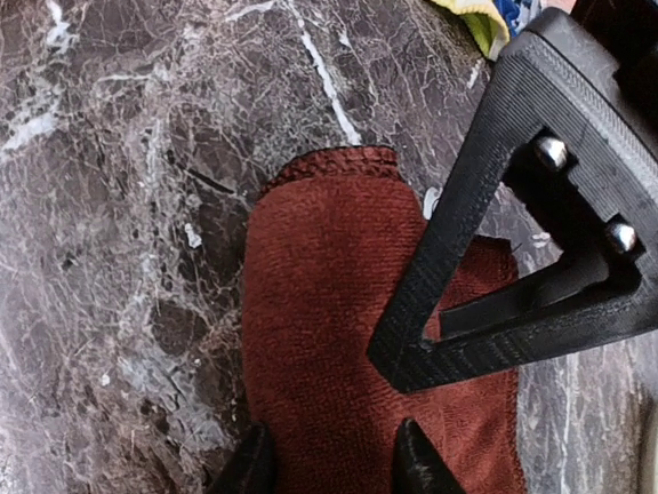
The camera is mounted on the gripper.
<question>If you measured from the camera, would the spot at [426, 377] or the spot at [426, 32] be closer?</question>
<answer>the spot at [426, 377]</answer>
<question>Looking at this photo, is the spot at [521, 117] farther from the camera than the spot at [266, 287]?</question>
<answer>no</answer>
<question>Give an estimate of the distance between the spot at [607, 433] and the spot at [181, 459].</question>
<answer>31.4 cm</answer>
